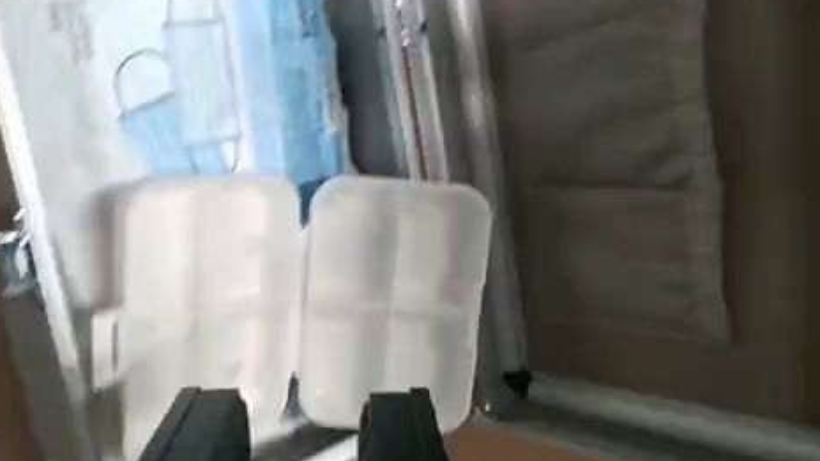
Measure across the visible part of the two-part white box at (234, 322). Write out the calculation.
Actual size ~ 15.0 cm
Endpoints: (92, 322), (478, 322)
Apparent size = 478 - 92 = 386 px
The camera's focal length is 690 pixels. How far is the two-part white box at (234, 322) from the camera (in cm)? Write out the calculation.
Depth = focal length * actual size / apparent size = 690 * 15.0 / 386 = 26.8 cm
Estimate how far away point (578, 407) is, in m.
0.302
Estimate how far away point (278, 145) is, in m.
0.281
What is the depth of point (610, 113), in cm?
25.7
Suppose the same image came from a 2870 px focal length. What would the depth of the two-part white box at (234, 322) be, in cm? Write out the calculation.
Depth = focal length * actual size / apparent size = 2870 * 15.0 / 386 = 111.5 cm
